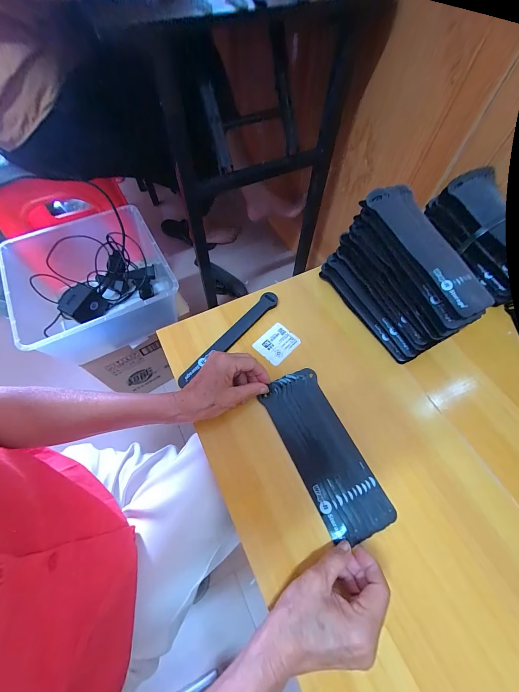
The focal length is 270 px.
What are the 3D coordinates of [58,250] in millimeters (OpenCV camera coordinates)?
(-482, -230, 657)

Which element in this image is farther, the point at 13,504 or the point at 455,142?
the point at 455,142

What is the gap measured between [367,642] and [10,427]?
0.371 meters

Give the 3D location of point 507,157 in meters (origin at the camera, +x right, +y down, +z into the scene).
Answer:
(0.405, -0.308, 0.447)

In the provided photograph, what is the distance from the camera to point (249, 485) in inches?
12.66

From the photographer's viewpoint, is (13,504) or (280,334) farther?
(280,334)

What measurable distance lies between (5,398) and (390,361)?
46.6 cm

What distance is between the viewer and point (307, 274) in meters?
0.475

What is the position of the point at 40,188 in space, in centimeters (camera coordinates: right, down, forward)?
(-56.5, -40.7, 70.8)

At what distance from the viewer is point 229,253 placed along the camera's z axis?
1.269m

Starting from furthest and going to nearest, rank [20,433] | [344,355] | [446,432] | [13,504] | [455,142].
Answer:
[455,142], [344,355], [446,432], [20,433], [13,504]

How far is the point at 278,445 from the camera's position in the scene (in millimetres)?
336

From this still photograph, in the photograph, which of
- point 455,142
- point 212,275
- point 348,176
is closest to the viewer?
point 455,142

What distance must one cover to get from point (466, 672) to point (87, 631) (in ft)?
1.163

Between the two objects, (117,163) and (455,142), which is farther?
(117,163)

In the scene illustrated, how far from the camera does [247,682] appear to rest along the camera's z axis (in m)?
0.214

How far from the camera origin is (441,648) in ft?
0.859

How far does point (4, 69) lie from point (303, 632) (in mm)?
950

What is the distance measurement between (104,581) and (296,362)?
12.71 inches

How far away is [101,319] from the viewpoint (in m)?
0.512

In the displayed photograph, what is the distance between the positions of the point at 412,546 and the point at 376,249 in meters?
0.363

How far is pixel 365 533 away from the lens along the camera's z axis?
29.9 cm

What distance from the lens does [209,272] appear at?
1.147m
